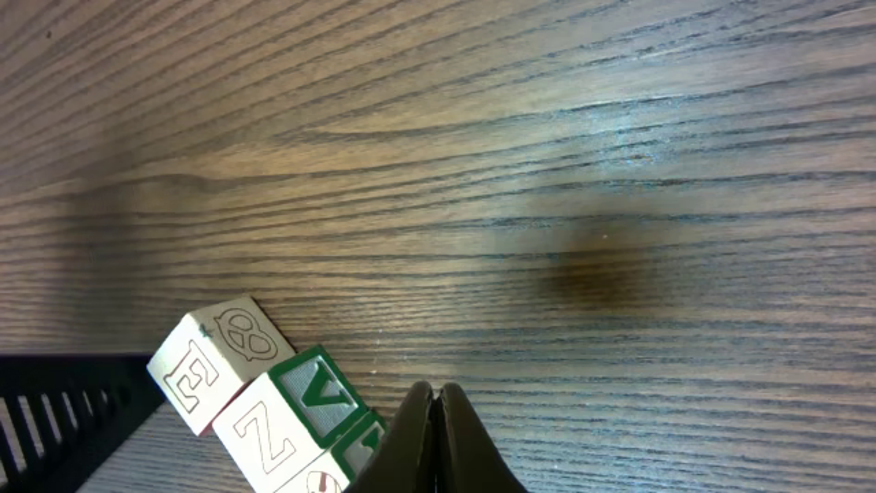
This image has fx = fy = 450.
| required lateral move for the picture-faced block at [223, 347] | left |
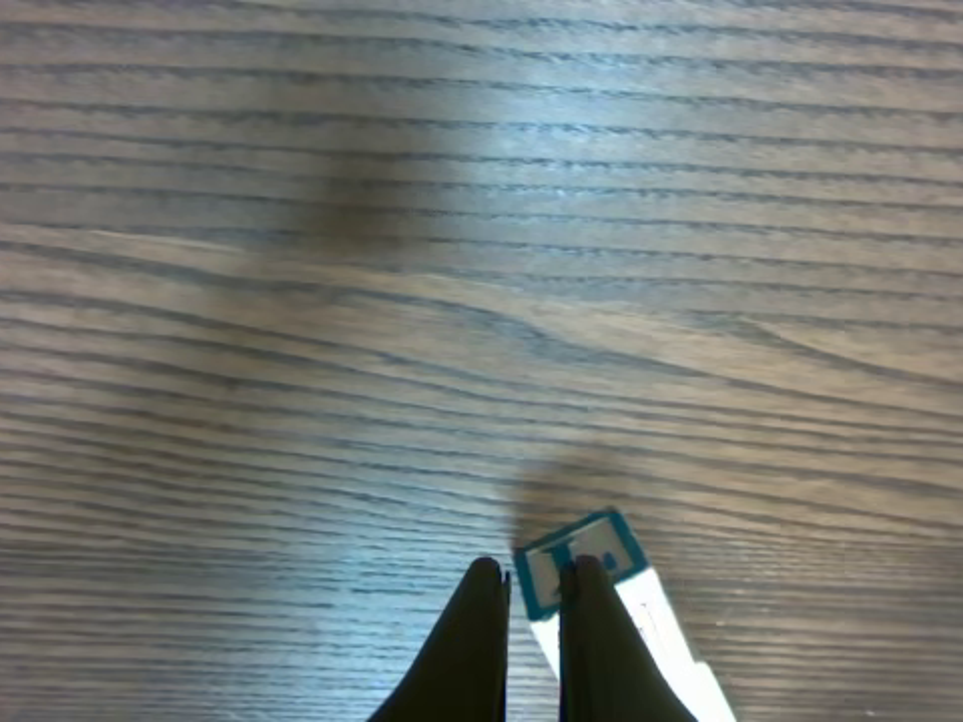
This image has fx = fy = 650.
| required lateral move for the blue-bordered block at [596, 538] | right |
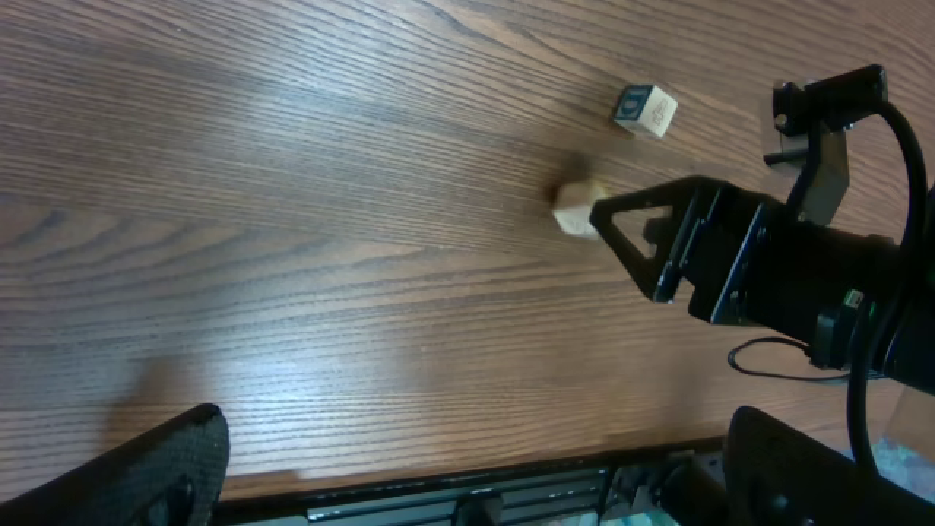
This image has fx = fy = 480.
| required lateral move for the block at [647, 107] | right |
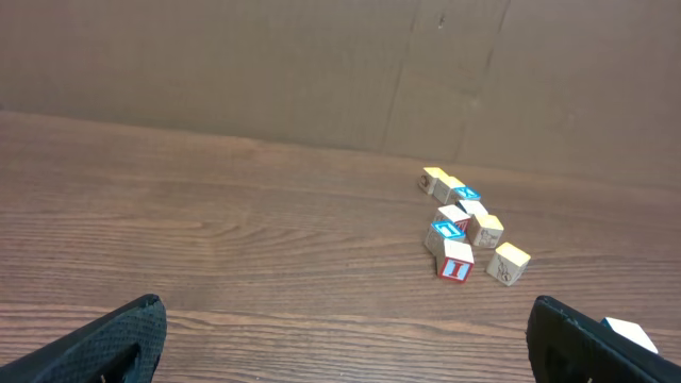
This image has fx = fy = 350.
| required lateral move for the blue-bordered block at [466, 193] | right |
